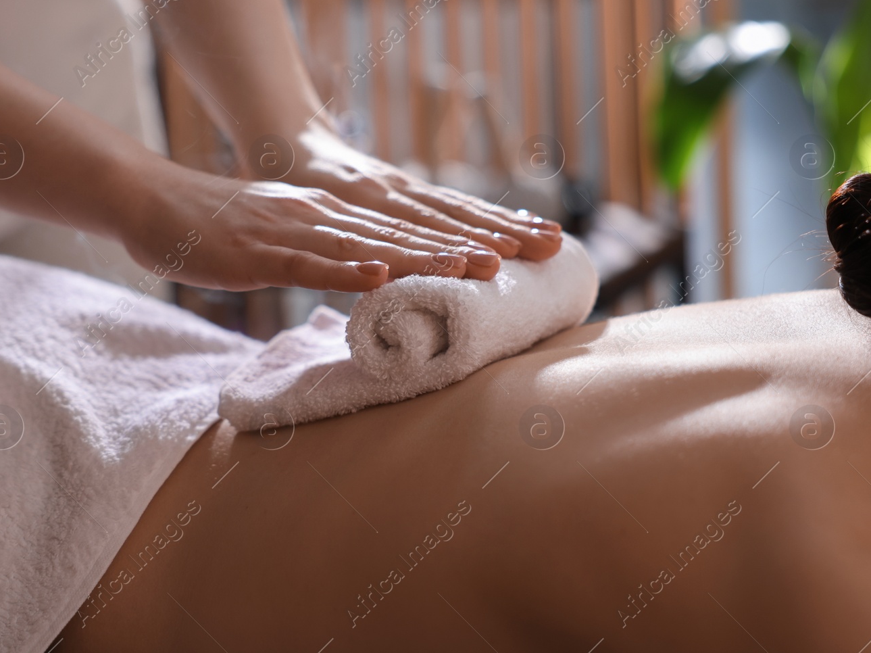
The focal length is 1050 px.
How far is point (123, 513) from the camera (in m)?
0.42
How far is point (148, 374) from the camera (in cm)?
48.3
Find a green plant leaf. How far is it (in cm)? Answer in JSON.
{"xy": [864, 77], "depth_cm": 98.4}
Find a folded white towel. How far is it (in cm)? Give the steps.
Location: (408, 342)
Endpoints: (220, 407), (596, 277)
Size in the image = sqrt((596 - 220)^2 + (407 - 277)^2) = 398 px
Physical size: about 16.2 cm
Depth = focal length * physical size / size in the image = 1050 * 16.2 / 398 = 42.7 cm
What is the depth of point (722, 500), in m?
0.36
